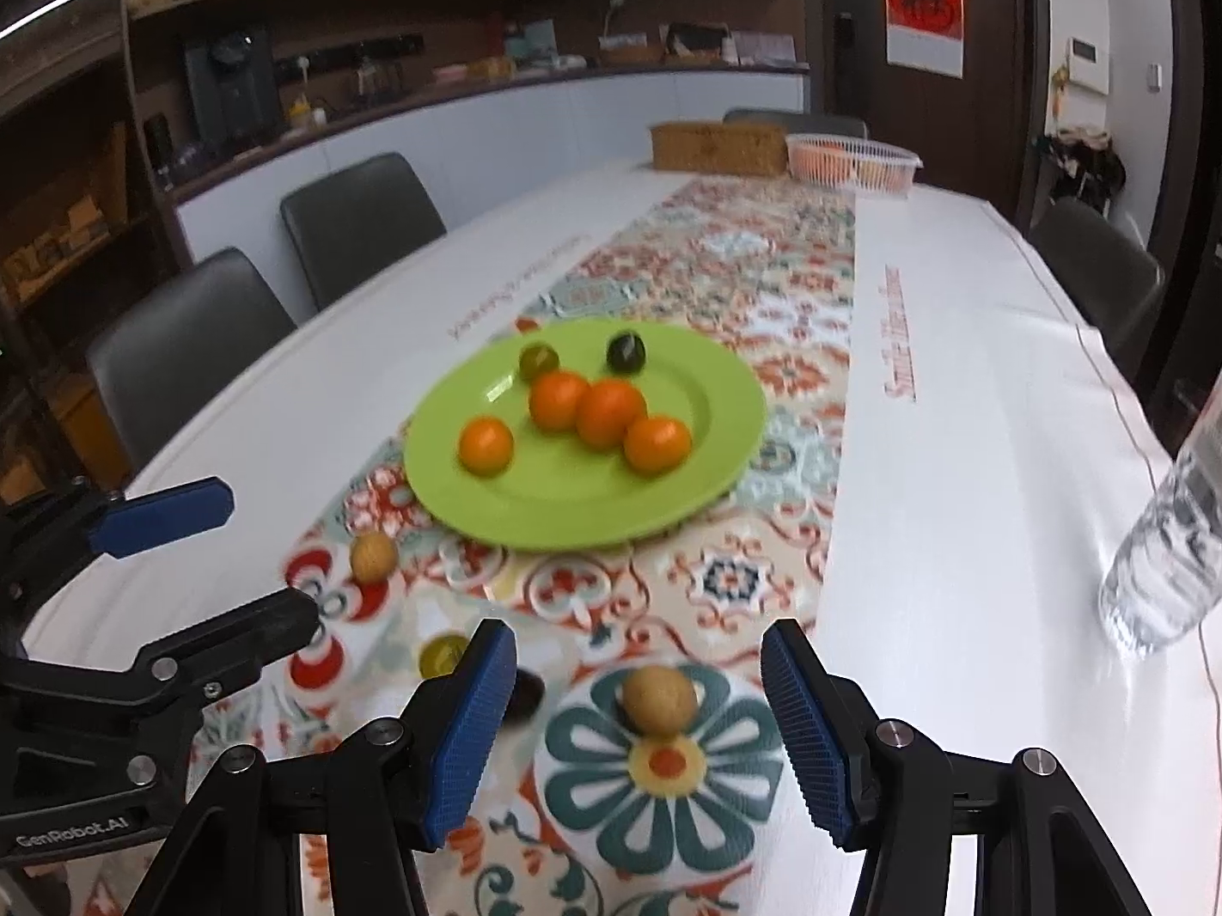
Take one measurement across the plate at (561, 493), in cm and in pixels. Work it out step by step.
Actual span: about 21.2 cm
Opposite edges: (405, 454), (765, 412)
Span in the image = sqrt((765 - 405)^2 + (454 - 412)^2) = 362 px
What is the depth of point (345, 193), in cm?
89.1
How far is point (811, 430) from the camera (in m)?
0.31
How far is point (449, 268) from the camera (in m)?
0.59
